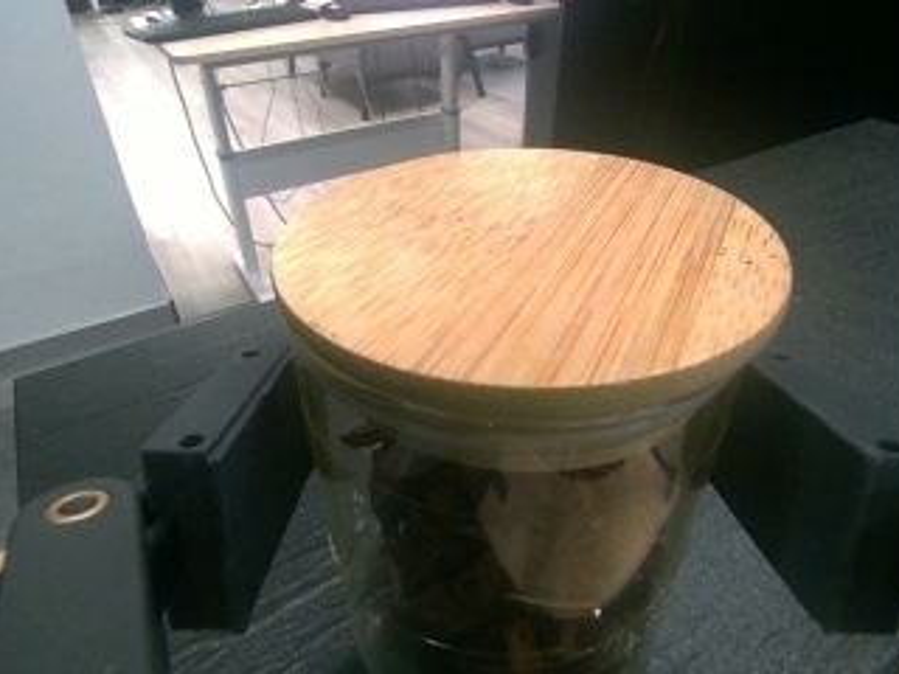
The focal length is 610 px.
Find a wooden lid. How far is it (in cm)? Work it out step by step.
Location: (515, 285)
Edge pixels: (276, 283), (788, 283)
Apparent size = 788 - 276 = 512 px
Actual size ≈ 5.4 cm
Depth = focal length · actual size / apparent size = 610 · 5.4 / 512 = 6.4 cm
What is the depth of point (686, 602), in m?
0.129
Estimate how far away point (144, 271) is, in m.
1.582
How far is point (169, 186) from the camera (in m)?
2.505
